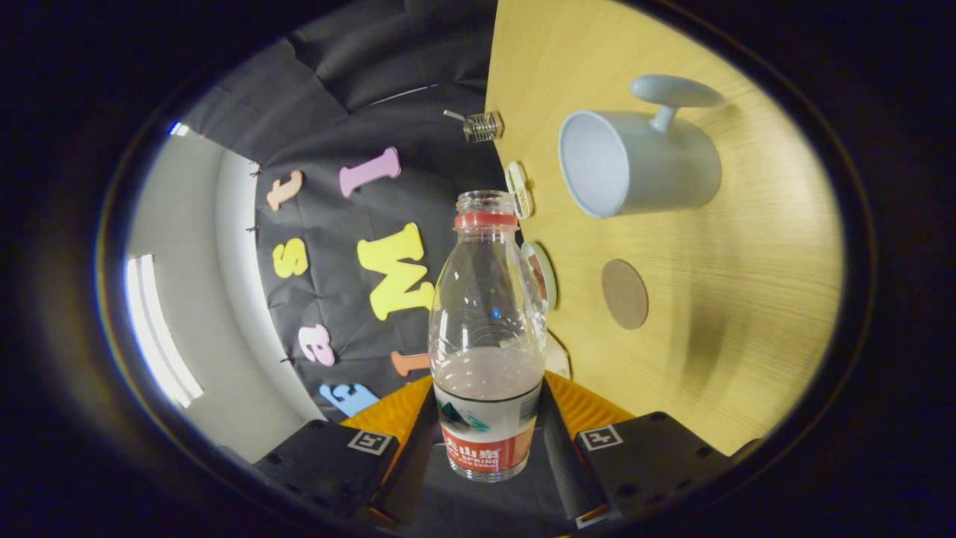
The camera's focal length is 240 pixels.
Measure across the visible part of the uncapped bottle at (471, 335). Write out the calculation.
Physical size ≈ 5.6 cm
Edges: (429, 335), (545, 337)
Size in the image = √((545 − 429)² + (337 − 335)²) = 116 px
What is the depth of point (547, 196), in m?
0.443
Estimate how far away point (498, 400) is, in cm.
9.6
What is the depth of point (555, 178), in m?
0.381
